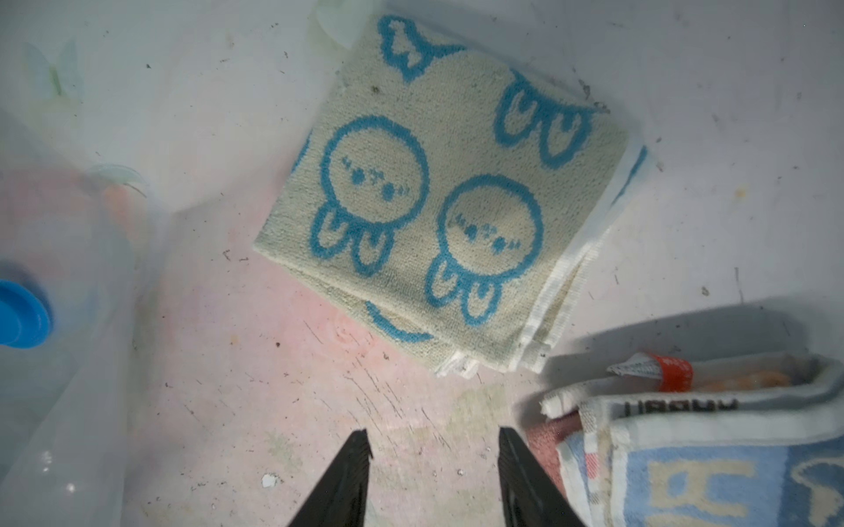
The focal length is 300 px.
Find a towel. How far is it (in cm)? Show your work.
Pixel: (461, 182)
Opposite edges: (311, 130), (584, 273)
Apparent size = sqrt((584 - 311)^2 + (273 - 130)^2) = 308 px
Real size ≈ 15.2 cm
Distance from the camera = focal length * real size / apparent size = 300 * 15.2 / 308 = 14.8 cm
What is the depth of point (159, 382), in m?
0.225
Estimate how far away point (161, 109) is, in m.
0.184
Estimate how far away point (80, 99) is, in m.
0.193
